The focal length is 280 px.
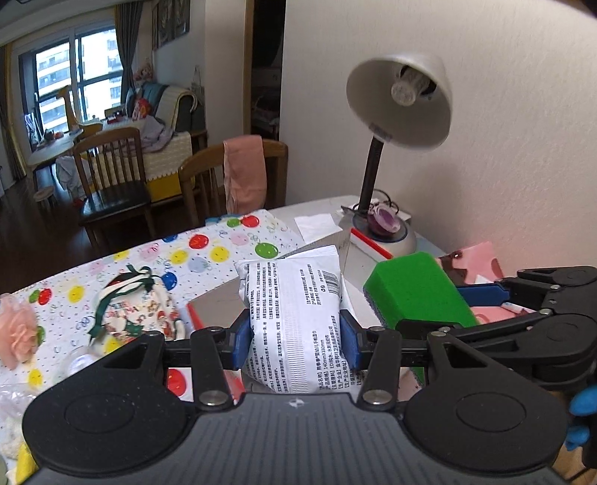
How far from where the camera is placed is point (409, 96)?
0.994ft

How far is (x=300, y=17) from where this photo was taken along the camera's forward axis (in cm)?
72.8

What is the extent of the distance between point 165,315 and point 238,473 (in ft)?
1.305

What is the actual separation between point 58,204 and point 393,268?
3.224 metres

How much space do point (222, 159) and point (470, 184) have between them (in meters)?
0.844

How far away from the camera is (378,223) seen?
1.734 ft

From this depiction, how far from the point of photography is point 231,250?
55.3 cm

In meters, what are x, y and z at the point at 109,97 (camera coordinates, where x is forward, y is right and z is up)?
(3.264, -3.004, 2.428)

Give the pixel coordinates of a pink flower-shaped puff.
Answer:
(17,336)

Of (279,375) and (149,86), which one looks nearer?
(279,375)

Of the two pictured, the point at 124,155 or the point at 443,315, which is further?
the point at 124,155

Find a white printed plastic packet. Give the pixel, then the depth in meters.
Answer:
[295, 317], 0.133 meters

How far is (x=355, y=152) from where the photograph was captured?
0.805 m

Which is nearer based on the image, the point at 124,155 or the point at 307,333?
the point at 307,333

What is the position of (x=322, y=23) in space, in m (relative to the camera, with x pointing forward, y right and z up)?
(0.673, 0.084, 0.717)

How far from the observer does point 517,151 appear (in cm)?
40.7

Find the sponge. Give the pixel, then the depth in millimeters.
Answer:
(414, 291), 189 millimeters

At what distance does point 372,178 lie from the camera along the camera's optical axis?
1.853 ft

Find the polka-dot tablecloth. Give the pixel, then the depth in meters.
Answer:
(220,254), 0.543 meters

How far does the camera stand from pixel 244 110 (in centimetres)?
192.7

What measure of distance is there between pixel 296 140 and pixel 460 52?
713 mm
